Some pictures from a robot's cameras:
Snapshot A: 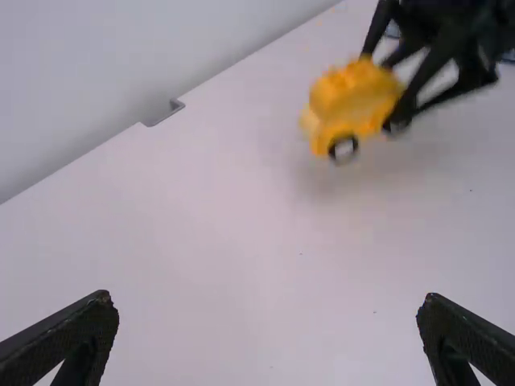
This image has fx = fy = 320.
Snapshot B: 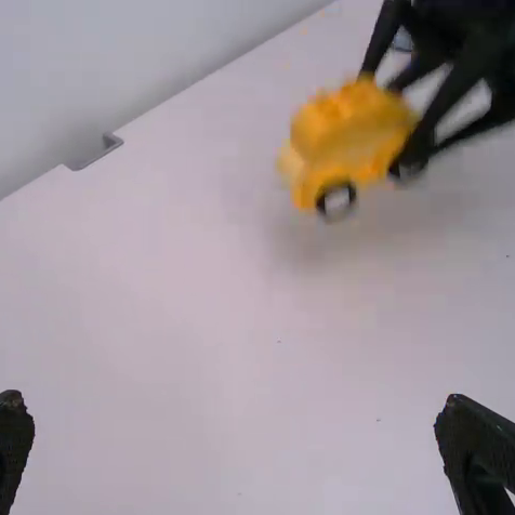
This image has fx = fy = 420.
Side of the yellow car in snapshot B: right.
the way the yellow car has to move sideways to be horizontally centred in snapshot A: left.
